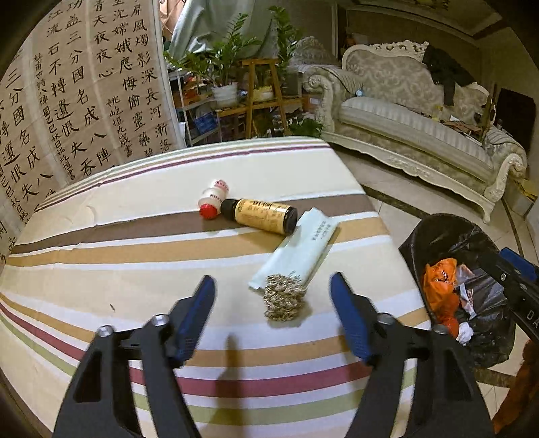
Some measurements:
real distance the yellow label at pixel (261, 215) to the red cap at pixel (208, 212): 5.6 cm
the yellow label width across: 2.2 cm
